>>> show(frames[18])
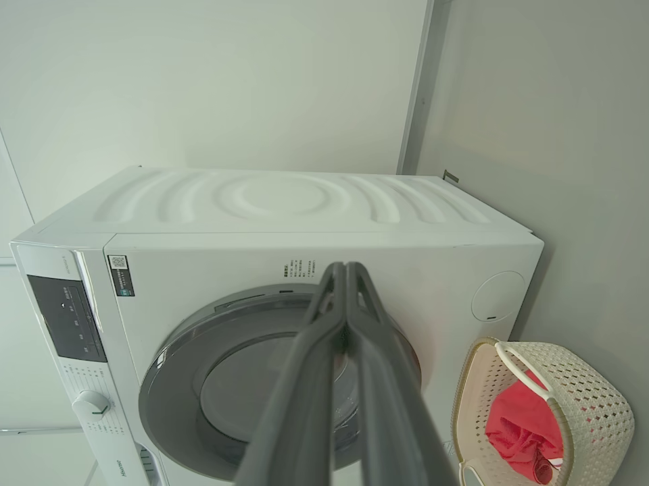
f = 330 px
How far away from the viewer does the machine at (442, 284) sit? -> 0.507 metres
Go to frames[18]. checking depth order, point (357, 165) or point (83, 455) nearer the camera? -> Point (357, 165)
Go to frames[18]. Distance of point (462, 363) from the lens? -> 0.576 metres
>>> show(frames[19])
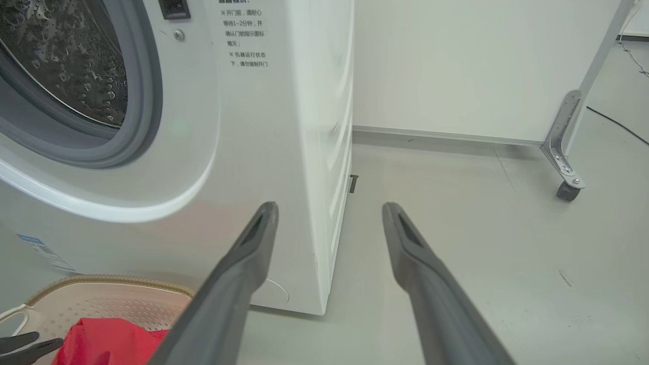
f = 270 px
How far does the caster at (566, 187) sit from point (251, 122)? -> 0.801 metres
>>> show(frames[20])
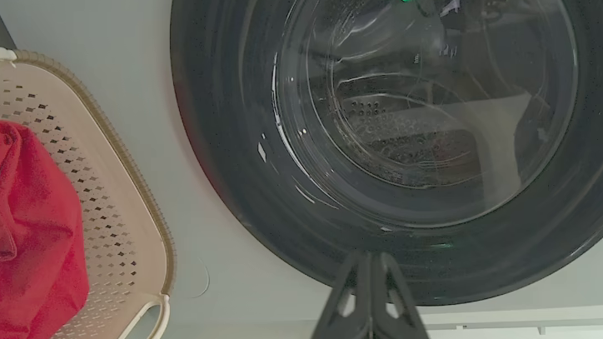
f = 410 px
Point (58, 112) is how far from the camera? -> 0.429 metres
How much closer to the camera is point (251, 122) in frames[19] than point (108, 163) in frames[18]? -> 0.696 metres
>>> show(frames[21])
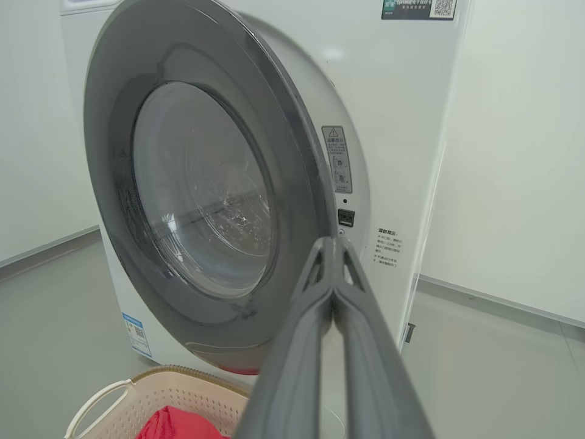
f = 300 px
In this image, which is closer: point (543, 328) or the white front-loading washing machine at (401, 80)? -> The white front-loading washing machine at (401, 80)
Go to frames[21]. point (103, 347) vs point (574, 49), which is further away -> Point (103, 347)
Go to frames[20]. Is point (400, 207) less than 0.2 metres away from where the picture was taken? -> No
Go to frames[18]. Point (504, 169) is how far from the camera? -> 0.618 metres
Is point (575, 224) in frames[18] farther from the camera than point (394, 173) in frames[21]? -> Yes
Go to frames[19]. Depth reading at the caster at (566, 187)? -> 0.664 metres
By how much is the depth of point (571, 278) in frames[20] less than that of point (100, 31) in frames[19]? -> 0.155 metres
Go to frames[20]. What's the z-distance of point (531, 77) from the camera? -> 0.380 metres
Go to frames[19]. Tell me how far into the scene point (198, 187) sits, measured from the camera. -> 0.288 metres
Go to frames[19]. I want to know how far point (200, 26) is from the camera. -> 0.207 metres
